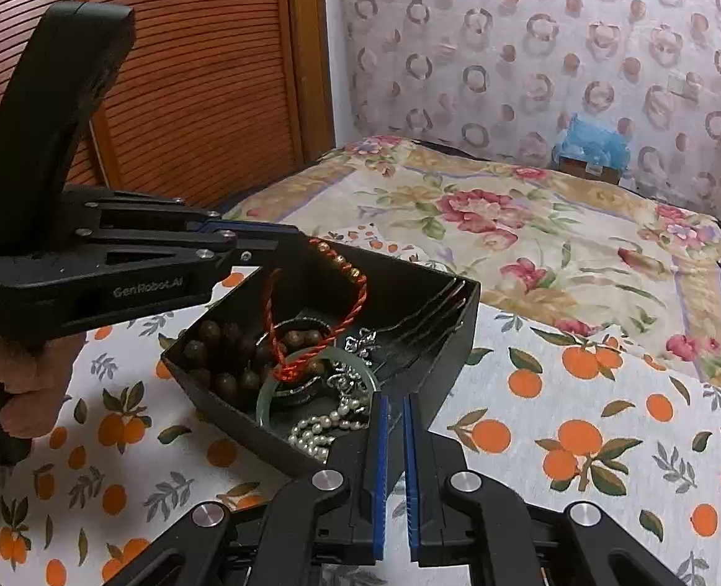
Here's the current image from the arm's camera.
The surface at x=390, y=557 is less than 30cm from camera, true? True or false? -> True.
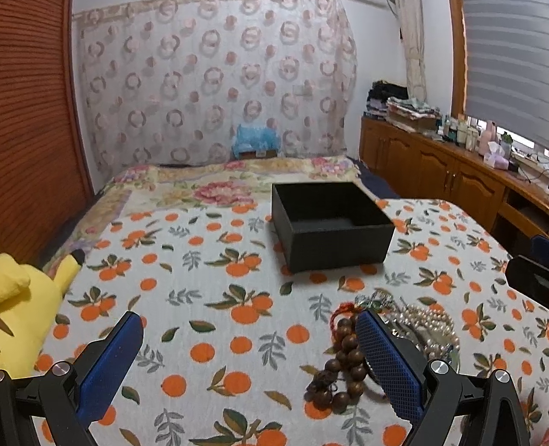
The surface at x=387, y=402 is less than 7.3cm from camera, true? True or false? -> False.
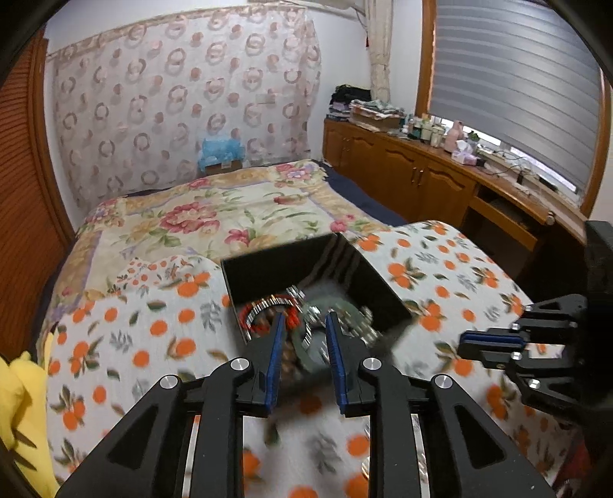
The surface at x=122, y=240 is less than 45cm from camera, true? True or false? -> False.
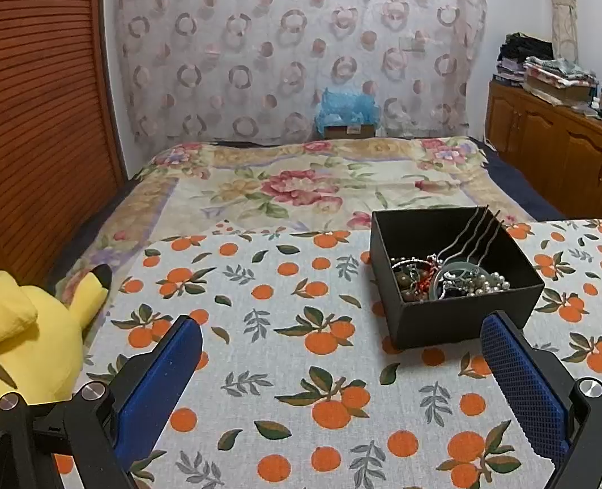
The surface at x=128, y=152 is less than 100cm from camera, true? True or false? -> False.
